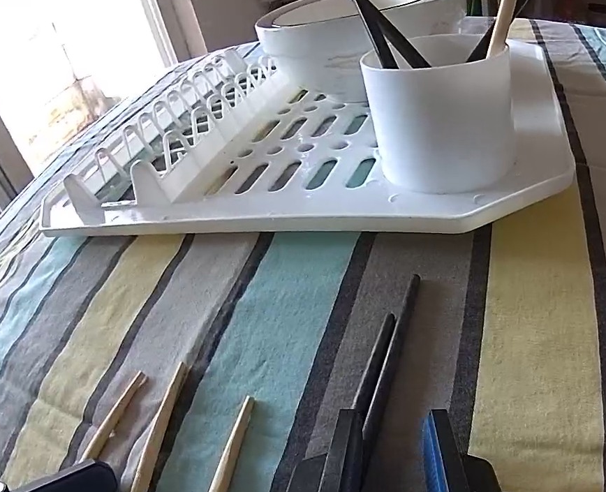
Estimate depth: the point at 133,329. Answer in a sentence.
In this image, the depth of the point at 133,329 is roughly 20.0 centimeters.

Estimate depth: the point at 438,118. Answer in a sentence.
In this image, the depth of the point at 438,118 is roughly 16.5 centimeters.

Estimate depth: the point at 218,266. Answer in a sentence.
In this image, the depth of the point at 218,266 is roughly 21.3 centimeters.

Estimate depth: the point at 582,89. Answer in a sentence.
In this image, the depth of the point at 582,89 is roughly 26.8 centimeters.

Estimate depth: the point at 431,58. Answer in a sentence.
In this image, the depth of the point at 431,58 is roughly 19.8 centimeters.

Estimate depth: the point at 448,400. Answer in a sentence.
In this image, the depth of the point at 448,400 is roughly 12.7 centimeters.

